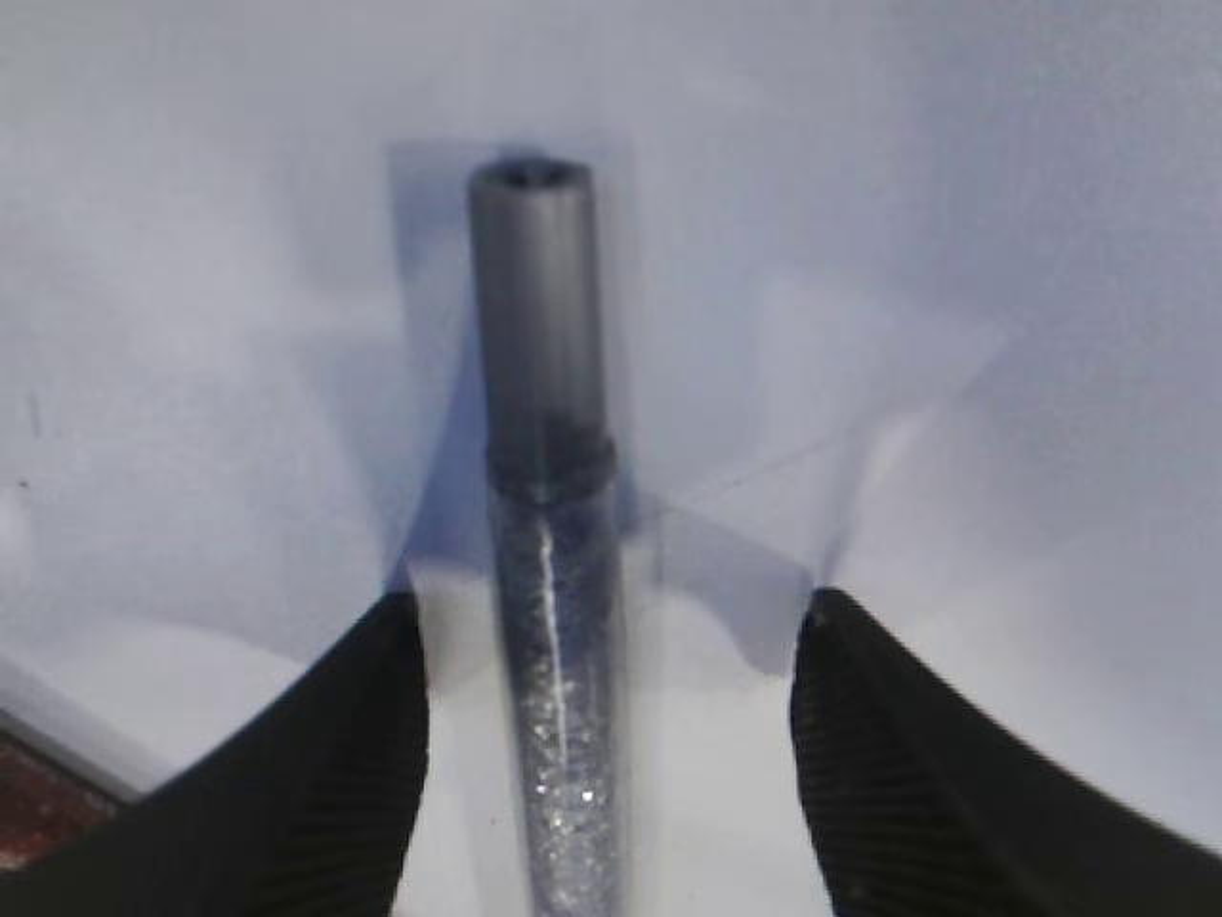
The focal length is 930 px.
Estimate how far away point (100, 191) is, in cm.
9.1
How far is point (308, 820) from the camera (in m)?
0.08
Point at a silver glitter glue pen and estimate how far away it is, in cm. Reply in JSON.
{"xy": [531, 205], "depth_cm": 8.5}
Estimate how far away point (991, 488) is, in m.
0.11
